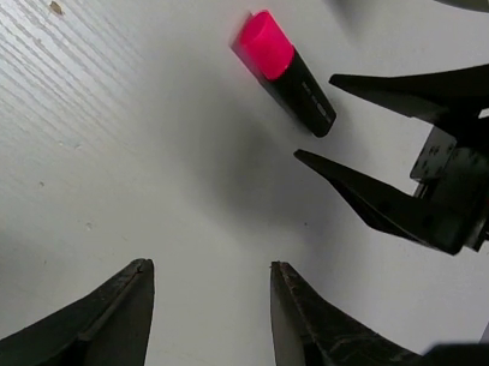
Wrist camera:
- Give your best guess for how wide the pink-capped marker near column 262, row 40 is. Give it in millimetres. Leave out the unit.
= 25
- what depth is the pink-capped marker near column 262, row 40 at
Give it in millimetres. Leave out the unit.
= 274
